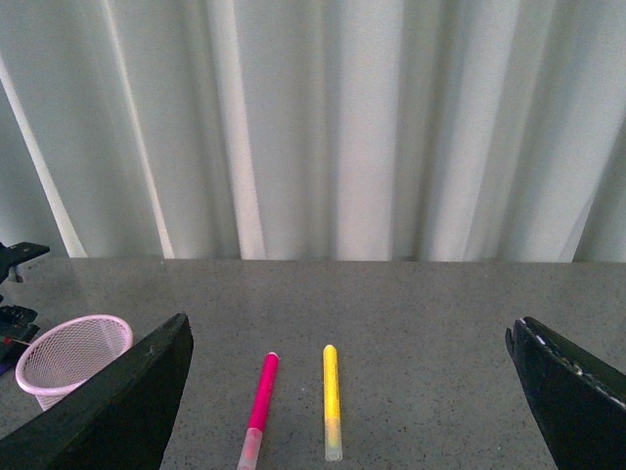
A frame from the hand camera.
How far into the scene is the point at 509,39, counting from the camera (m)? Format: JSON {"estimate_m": 0.475}
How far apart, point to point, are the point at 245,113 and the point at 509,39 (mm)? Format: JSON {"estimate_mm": 344}
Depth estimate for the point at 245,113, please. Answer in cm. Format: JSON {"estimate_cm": 52.4}
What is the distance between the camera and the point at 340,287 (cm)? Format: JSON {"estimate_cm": 58.7}
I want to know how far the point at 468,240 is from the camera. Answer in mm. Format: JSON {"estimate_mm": 628}
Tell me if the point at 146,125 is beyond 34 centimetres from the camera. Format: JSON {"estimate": true}
